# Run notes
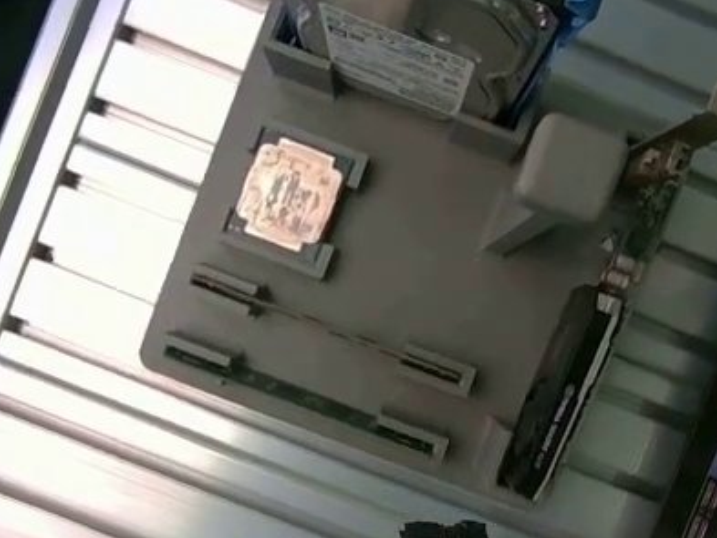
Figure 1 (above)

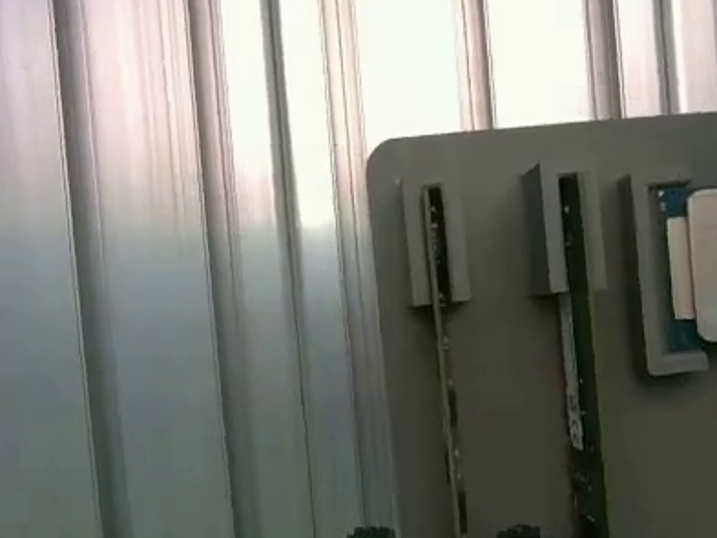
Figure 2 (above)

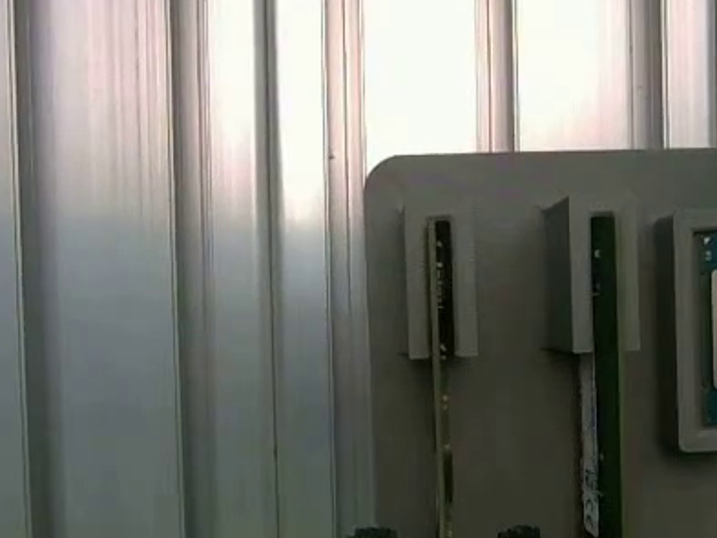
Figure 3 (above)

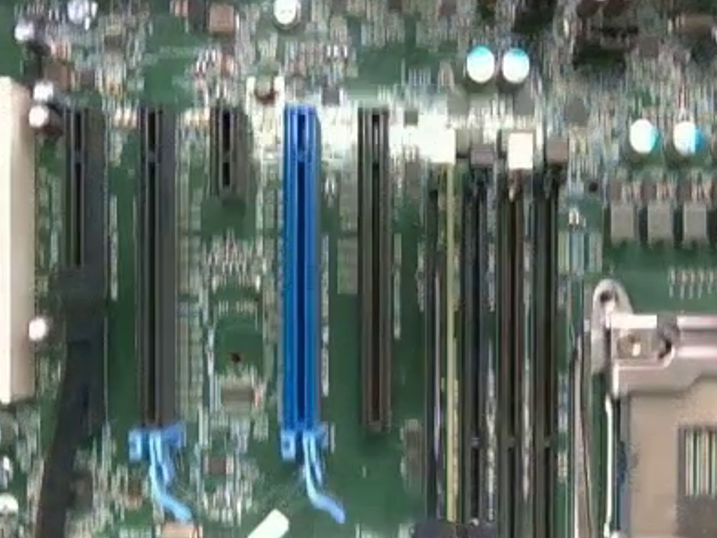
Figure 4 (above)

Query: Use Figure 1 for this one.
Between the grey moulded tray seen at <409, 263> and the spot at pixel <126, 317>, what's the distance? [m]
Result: I'd say 0.148 m.
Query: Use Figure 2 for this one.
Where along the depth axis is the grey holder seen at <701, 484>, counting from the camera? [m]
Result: I'd estimate 0.202 m.
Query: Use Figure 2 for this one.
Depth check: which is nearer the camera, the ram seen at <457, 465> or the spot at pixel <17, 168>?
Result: That's the ram seen at <457, 465>.
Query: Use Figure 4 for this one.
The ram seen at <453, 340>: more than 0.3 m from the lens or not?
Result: no
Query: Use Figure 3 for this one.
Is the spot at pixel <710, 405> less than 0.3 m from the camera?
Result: yes
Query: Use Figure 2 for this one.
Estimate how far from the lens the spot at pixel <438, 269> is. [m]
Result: Roughly 0.192 m from the viewpoint.
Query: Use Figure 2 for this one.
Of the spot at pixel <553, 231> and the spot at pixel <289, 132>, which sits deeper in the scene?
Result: The spot at pixel <289, 132>, I'd say.
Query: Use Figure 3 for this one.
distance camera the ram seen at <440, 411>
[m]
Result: Roughly 0.159 m.
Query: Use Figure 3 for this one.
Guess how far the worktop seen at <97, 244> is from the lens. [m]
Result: The depth is 0.191 m.
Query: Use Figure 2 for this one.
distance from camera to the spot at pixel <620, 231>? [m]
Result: 0.206 m from the camera.
